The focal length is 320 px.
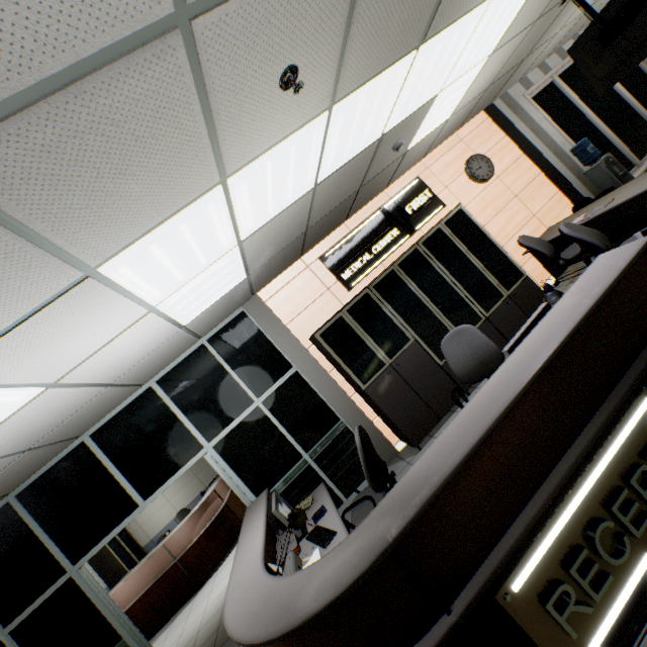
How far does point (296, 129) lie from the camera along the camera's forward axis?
2.33m

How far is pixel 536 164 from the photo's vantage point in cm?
634

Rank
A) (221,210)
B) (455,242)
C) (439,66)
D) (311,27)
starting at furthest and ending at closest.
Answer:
(455,242), (439,66), (221,210), (311,27)

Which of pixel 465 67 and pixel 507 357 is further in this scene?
pixel 465 67

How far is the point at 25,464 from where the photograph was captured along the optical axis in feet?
12.2

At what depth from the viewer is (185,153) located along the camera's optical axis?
5.68 feet

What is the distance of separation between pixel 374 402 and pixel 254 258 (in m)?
2.53

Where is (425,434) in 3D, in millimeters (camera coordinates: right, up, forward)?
(1424, -1552, 4535)

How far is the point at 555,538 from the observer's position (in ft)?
5.18

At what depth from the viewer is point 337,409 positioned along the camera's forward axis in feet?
16.2

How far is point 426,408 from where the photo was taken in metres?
4.60

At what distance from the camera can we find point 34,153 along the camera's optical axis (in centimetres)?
120

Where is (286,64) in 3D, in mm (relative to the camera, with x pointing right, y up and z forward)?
(-199, 1401, 1748)

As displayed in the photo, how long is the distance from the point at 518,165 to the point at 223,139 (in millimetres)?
6562

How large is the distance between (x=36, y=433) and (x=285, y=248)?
3335mm

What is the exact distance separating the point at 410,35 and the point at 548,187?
5441mm

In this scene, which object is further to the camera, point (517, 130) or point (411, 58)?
point (517, 130)

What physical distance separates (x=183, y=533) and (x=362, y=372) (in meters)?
5.49

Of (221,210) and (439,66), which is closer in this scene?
(221,210)

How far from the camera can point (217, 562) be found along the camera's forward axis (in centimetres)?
677

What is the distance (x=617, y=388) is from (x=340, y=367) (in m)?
3.23

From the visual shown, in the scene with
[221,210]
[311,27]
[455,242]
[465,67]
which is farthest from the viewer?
[455,242]

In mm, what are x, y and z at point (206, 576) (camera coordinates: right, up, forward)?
(-2384, -5171, 6605)
